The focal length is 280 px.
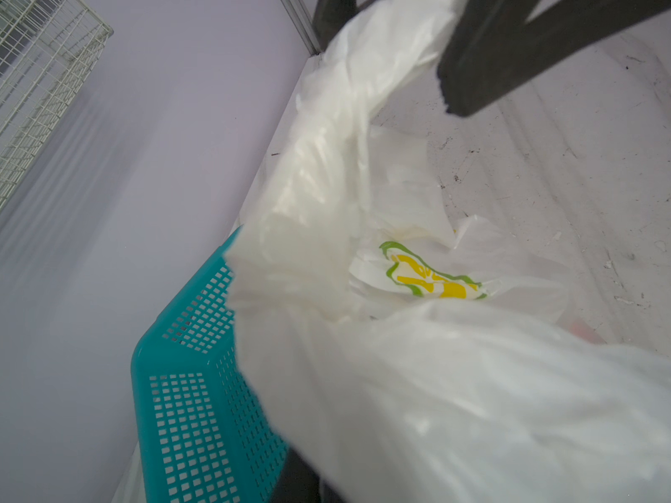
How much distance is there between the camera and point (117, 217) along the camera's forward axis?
1.401 ft

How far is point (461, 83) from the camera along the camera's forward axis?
0.064 meters

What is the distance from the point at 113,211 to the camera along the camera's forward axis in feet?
1.389

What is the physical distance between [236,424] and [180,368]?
11.7 cm

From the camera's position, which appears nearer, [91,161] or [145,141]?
[91,161]

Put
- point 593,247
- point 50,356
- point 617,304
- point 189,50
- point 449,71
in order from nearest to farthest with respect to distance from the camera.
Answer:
1. point 449,71
2. point 617,304
3. point 593,247
4. point 50,356
5. point 189,50

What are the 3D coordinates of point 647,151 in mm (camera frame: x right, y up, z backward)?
(319, 95, -301)

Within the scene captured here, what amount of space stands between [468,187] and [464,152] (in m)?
0.056

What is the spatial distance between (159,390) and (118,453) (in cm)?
21.4

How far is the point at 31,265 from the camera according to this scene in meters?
0.356

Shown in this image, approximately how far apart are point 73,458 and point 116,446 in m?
0.056

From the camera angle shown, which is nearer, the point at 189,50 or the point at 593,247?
the point at 593,247

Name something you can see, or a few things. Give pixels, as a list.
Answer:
- bag (452, 392)

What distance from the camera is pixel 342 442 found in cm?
7.1

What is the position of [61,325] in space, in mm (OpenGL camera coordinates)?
(-390, -99, -388)

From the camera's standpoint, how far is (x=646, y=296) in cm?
26.0

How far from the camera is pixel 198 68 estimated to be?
0.501 m

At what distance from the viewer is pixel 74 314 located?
0.399m
